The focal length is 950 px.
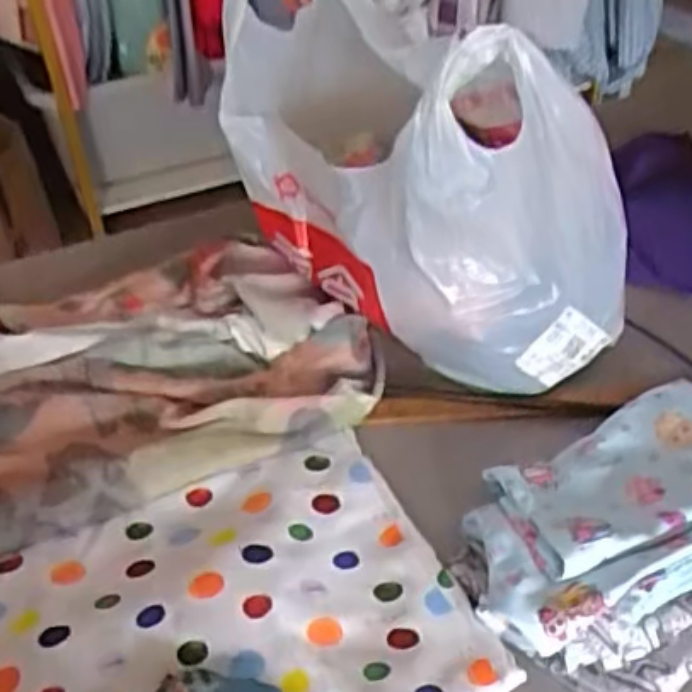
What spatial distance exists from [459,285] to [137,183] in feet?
5.156

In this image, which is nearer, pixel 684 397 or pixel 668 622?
pixel 668 622

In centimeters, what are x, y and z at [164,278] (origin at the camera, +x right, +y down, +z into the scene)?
(-15.9, -5.7, 87.1)

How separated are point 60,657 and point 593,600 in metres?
0.330

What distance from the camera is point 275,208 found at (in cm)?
78.3

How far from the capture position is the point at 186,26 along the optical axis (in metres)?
2.210

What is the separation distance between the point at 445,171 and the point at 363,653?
1.039 feet

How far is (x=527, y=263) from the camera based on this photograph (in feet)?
2.279

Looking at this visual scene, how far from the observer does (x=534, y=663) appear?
1.889ft

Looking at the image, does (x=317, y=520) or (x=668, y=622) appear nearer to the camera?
(x=668, y=622)

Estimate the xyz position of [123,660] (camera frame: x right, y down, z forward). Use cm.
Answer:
(-13.8, 19.7, 58.5)

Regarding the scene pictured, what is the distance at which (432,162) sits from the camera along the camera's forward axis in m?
0.627

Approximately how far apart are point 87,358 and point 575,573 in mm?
437

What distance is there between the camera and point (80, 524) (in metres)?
0.668

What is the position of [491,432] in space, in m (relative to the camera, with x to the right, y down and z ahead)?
(0.116, 0.069, 0.741)

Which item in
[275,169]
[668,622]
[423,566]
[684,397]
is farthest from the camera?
[275,169]

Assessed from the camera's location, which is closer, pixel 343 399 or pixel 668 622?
pixel 668 622

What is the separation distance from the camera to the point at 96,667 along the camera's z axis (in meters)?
0.581

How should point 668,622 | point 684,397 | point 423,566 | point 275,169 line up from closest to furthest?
point 668,622
point 423,566
point 684,397
point 275,169

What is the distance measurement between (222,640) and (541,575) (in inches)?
8.12

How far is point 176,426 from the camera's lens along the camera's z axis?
72.9 cm

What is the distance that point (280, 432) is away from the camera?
711 mm

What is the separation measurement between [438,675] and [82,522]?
27.2 centimetres
